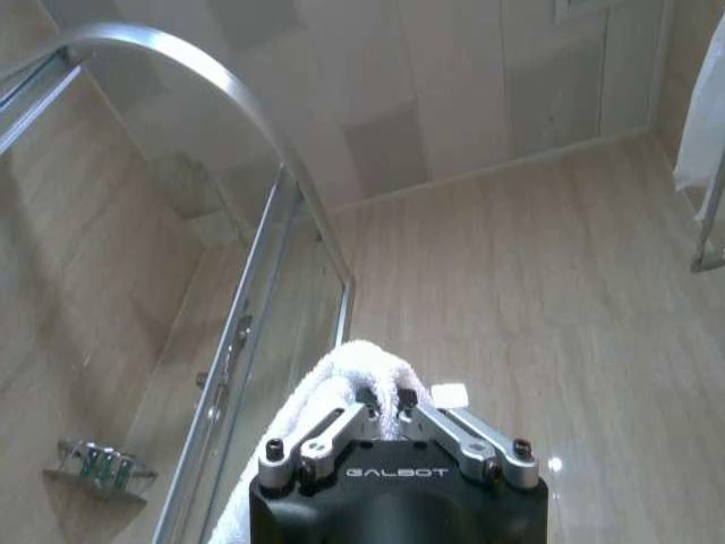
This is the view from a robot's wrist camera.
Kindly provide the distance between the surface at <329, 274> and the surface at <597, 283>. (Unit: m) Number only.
0.841

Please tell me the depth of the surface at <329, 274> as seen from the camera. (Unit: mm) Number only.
1306

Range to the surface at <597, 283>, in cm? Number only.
108.7

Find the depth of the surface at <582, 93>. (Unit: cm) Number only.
127.5

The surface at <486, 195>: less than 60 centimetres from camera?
no

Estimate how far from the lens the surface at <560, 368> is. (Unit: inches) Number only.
39.4

